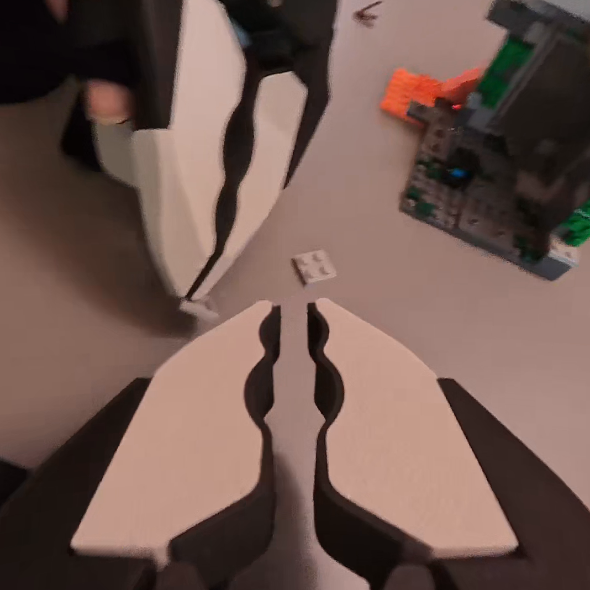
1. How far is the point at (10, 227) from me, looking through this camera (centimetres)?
18.5
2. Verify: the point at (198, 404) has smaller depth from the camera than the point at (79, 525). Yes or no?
no
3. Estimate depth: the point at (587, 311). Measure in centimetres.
24.7
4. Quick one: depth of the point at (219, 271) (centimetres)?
16.6
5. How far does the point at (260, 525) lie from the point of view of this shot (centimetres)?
7.0
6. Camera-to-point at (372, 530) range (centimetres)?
6.3
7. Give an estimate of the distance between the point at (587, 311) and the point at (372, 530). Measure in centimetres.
23.9
